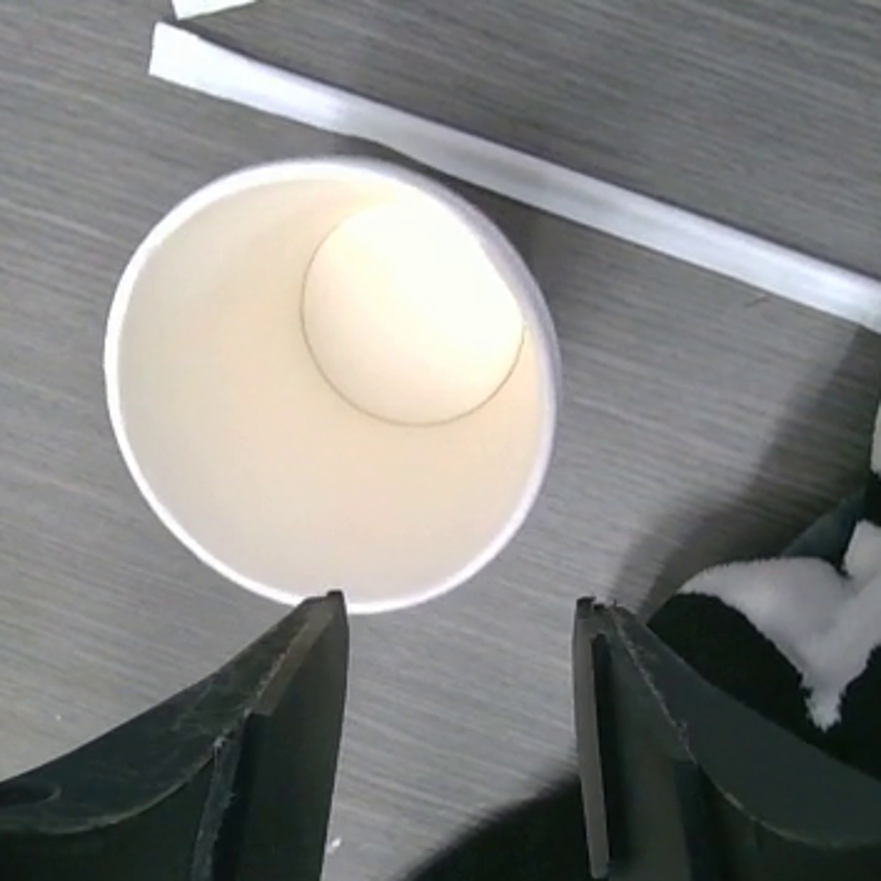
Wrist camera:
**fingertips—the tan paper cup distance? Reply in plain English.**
roughly 14.6cm

